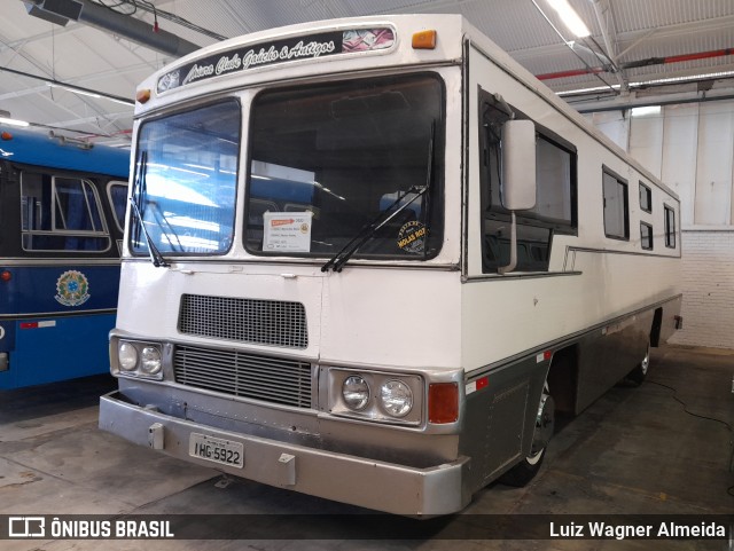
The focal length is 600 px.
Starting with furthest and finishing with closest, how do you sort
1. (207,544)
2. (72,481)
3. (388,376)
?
(72,481) > (207,544) > (388,376)

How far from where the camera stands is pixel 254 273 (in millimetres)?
3488

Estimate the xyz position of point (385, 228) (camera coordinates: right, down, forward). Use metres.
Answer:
(0.10, -0.25, 3.14)

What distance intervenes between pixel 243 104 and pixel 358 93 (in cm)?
77

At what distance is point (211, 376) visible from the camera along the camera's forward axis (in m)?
3.66

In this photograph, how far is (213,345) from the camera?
3615 millimetres

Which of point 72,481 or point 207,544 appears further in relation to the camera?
point 72,481

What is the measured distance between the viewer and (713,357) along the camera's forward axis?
447 inches

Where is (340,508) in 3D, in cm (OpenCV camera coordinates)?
(-19, 163, 417)

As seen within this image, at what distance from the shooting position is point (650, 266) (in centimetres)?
784

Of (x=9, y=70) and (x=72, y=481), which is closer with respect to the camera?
(x=72, y=481)

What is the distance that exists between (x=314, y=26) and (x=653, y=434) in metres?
5.29

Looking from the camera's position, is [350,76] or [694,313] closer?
[350,76]

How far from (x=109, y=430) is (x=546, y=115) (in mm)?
3766

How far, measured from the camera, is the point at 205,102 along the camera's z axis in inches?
150

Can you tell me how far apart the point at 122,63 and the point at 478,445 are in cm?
1442

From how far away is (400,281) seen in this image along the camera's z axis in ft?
10.0

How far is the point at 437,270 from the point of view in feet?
9.82

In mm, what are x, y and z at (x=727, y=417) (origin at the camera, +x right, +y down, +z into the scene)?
(4184, 1650, 6914)

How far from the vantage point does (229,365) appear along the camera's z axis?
11.7 ft

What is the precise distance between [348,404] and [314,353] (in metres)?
0.33

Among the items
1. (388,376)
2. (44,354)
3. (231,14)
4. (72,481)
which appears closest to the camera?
(388,376)

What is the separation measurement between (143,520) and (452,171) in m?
3.05
